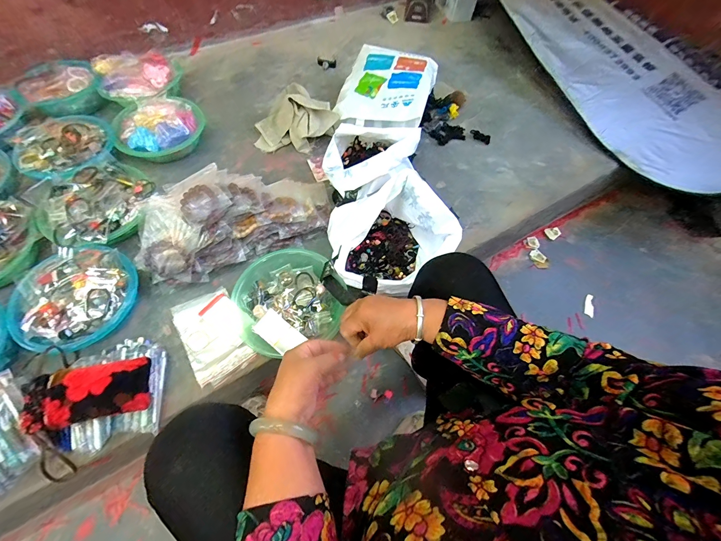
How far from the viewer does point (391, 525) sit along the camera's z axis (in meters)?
0.25

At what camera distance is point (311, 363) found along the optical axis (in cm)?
37.3

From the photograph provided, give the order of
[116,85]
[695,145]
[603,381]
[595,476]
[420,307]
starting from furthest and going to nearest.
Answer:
[695,145] > [116,85] > [420,307] > [603,381] > [595,476]

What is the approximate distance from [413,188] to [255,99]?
0.75m

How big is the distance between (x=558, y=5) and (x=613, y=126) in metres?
0.63

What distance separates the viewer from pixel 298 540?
0.915ft

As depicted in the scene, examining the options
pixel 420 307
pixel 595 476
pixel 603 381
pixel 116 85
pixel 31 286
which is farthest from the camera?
pixel 116 85

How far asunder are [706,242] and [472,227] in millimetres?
938

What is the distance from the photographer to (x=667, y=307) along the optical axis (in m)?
0.98

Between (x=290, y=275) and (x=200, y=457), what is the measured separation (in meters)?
0.40

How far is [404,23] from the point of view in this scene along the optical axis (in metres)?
1.42

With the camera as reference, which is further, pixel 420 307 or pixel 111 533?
pixel 111 533

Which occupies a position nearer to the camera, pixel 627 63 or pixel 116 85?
pixel 116 85

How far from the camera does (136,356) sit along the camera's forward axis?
23.48 inches

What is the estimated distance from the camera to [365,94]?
0.94m

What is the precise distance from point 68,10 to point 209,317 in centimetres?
118.0

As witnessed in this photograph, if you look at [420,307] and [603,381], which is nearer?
[603,381]

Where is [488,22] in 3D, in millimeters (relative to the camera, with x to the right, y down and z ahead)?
(573, -1111, 1384)

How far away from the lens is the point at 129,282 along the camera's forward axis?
658 mm

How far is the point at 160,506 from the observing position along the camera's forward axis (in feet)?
1.07

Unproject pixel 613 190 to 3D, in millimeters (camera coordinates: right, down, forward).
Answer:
(878, -277, 1073)

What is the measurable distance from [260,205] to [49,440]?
22.20 inches

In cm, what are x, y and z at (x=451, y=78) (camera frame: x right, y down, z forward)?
(35.0, -73.6, 118.7)
